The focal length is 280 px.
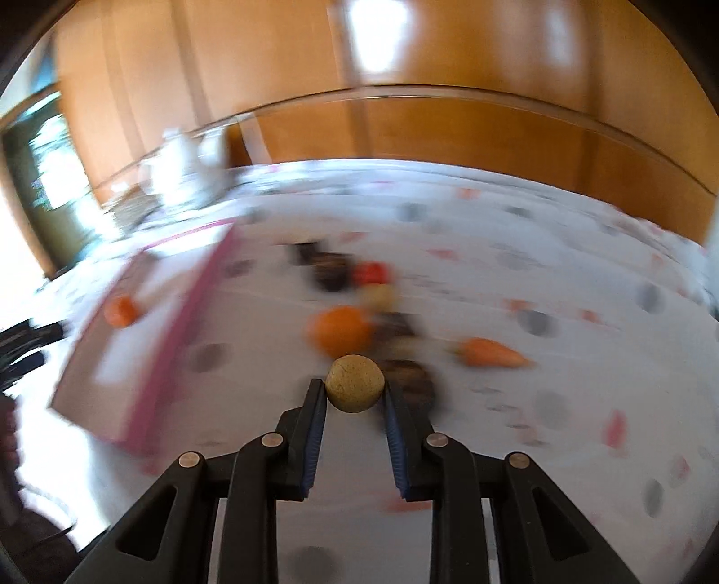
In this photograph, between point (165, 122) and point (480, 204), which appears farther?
point (165, 122)

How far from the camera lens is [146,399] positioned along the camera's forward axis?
0.526 feet

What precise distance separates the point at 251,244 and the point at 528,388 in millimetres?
330

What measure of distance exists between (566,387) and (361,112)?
46.9 centimetres

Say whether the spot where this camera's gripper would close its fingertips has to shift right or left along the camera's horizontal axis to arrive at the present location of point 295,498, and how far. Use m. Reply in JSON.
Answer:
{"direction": "left", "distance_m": 0.017}

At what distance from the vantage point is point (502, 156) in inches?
13.35

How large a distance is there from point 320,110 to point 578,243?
1.479 feet

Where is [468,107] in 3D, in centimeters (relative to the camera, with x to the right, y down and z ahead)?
(17.4, -31.1, 30.3)

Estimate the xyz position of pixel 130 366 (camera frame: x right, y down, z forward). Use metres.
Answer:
(-0.224, 0.053, 0.208)

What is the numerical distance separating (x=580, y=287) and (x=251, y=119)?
0.61 metres

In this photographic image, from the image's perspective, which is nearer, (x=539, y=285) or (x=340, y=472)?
(x=340, y=472)

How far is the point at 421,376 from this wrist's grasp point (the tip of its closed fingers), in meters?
0.05

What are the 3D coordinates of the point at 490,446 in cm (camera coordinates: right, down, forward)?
(8.5, 8.2, 14.2)

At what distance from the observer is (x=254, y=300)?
0.25 meters

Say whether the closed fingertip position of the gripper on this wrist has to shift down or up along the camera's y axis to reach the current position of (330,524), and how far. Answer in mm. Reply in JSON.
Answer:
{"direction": "down", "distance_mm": 80}

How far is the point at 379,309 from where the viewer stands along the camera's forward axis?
0.21 m

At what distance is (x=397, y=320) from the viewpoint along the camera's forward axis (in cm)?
18.0

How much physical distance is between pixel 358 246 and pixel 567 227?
0.26 m

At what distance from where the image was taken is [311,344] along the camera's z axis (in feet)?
0.70

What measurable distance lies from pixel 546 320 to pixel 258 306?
262mm

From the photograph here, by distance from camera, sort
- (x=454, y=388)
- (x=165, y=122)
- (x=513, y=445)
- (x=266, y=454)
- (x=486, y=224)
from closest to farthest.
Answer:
1. (x=266, y=454)
2. (x=513, y=445)
3. (x=454, y=388)
4. (x=486, y=224)
5. (x=165, y=122)

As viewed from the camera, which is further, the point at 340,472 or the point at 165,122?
the point at 165,122

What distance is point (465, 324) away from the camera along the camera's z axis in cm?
21.0

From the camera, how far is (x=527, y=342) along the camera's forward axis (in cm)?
18.8

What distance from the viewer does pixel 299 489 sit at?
0.06 meters

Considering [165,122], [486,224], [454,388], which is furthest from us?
[165,122]

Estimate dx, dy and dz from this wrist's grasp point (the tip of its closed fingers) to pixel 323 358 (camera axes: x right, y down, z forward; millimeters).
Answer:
(-23, -4, 73)
